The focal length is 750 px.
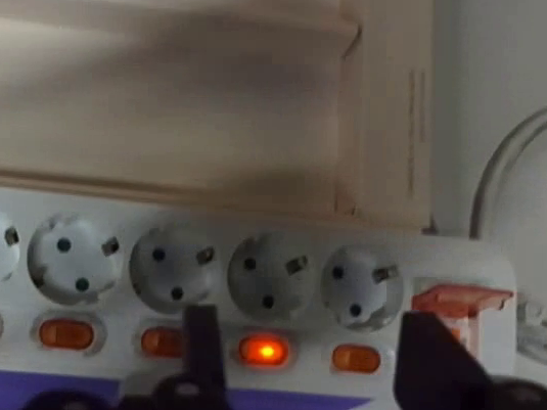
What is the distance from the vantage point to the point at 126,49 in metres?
0.352

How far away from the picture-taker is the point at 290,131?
37.1 cm

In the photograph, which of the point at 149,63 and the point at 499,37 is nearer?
the point at 149,63

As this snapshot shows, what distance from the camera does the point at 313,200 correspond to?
1.204 feet

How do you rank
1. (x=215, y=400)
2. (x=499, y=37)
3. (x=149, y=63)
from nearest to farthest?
(x=215, y=400)
(x=149, y=63)
(x=499, y=37)

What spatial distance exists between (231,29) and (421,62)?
93mm

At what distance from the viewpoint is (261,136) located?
14.40 inches

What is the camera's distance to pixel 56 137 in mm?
335

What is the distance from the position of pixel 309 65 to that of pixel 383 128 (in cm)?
5.0

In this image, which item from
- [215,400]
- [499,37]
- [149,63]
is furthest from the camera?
[499,37]

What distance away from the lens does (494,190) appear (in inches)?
15.99

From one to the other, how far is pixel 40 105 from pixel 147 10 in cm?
6.4

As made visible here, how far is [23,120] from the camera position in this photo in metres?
0.331

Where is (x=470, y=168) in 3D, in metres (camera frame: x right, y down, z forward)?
(0.100, -0.018, 0.407)

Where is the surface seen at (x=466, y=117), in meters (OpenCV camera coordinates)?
(0.099, -0.045, 0.412)

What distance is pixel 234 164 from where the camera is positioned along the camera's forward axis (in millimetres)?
359

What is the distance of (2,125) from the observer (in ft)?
1.076

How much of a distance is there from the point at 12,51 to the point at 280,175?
0.136 m

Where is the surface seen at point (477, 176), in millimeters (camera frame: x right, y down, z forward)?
(104, -14, 407)

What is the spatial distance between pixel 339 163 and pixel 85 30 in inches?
5.33

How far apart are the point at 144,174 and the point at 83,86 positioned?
0.049 meters

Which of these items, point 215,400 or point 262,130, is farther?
point 262,130
